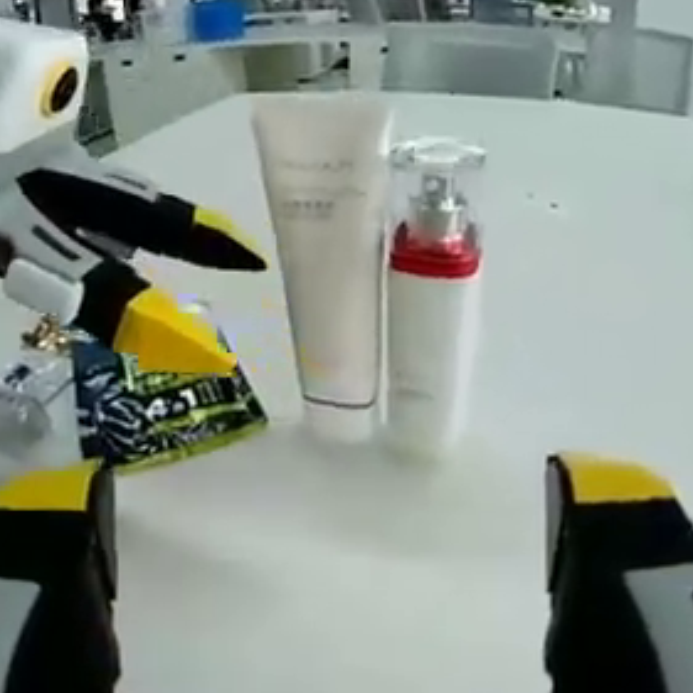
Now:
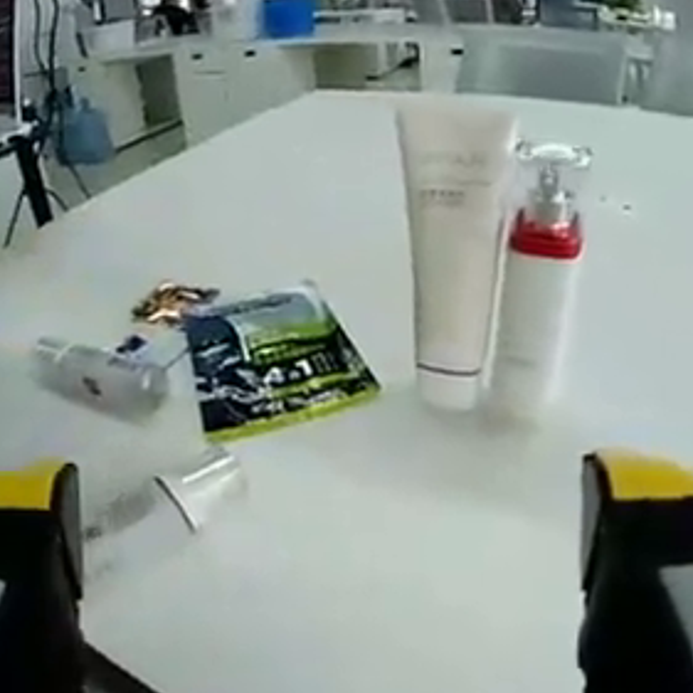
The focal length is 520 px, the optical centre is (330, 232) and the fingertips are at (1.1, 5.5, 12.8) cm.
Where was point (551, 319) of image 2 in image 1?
[447, 344]
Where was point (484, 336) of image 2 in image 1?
[374, 364]
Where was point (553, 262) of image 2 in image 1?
[443, 282]
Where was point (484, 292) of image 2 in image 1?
[368, 314]
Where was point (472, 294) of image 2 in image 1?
[355, 317]
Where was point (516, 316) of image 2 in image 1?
[407, 342]
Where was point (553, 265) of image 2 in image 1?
[444, 284]
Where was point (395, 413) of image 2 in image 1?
[287, 448]
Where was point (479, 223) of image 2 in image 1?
[354, 237]
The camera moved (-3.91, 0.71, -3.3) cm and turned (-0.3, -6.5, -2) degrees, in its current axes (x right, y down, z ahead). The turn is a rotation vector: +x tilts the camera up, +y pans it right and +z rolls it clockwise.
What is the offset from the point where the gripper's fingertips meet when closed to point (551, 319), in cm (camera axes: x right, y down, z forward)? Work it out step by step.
Match in image 1: (447, 344)
Lens distortion: too large to triangulate
Depth by eye ≈ 25.0 cm
Right of the camera ≈ 11.4 cm
Down from the camera ≈ 4.5 cm
Offset = (right, down, depth) − fingertips = (11.4, 4.5, 25.0) − (1.1, 5.5, 12.8) = (10.3, -1.0, 12.2) cm
Would the fingertips close on that exact spot? no
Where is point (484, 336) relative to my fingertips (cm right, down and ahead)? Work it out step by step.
Match in image 1: (374, 364)
Lens distortion: too large to triangulate
Depth by eye ≈ 28.4 cm
Right of the camera ≈ 8.8 cm
Down from the camera ≈ 5.9 cm
Offset = (right, down, depth) − fingertips = (8.8, 5.9, 28.4) − (1.1, 5.5, 12.8) = (7.7, 0.4, 15.6) cm
Would the fingertips close on that exact spot? no
